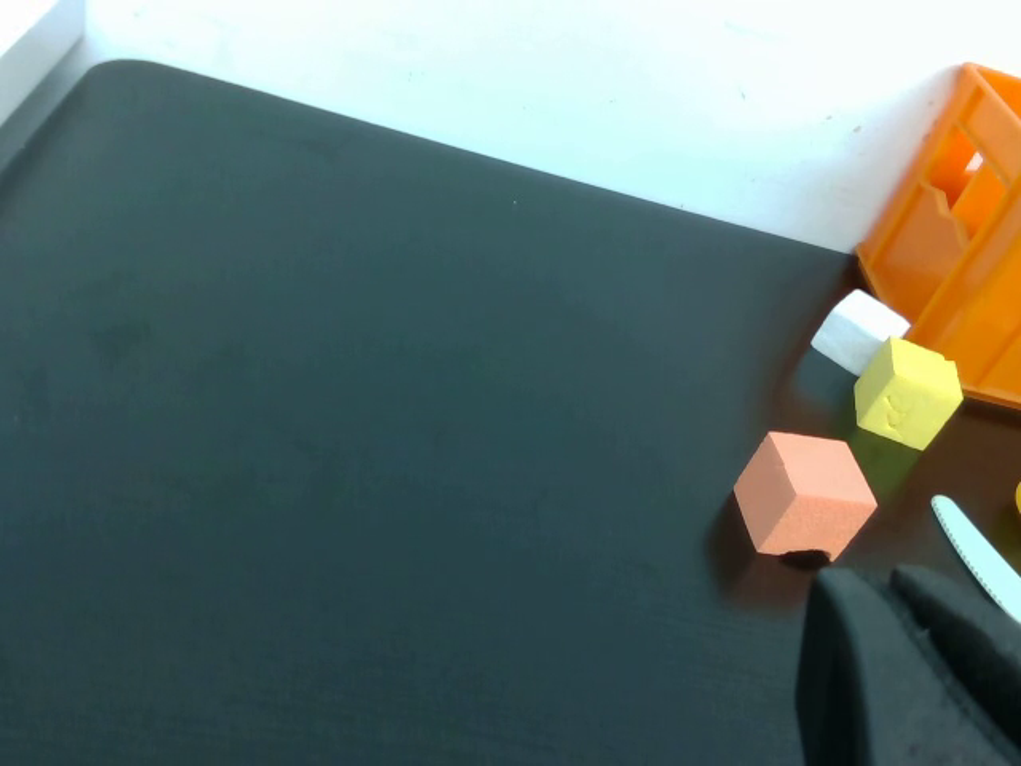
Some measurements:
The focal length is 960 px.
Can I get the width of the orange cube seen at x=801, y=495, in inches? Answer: Around 2 in
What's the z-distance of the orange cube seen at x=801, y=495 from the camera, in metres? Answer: Around 0.39 m
